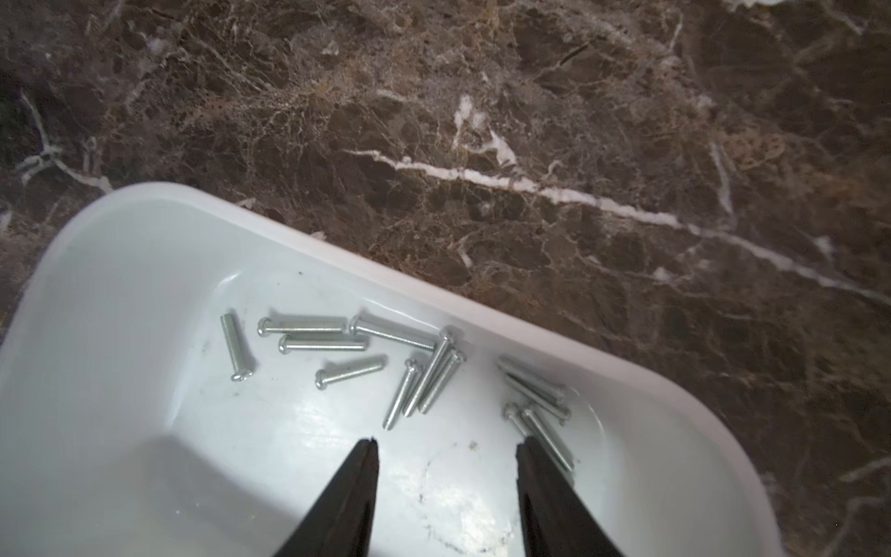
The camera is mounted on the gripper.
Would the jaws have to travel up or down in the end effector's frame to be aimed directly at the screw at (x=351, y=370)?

down

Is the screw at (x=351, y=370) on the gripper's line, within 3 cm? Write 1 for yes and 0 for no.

0

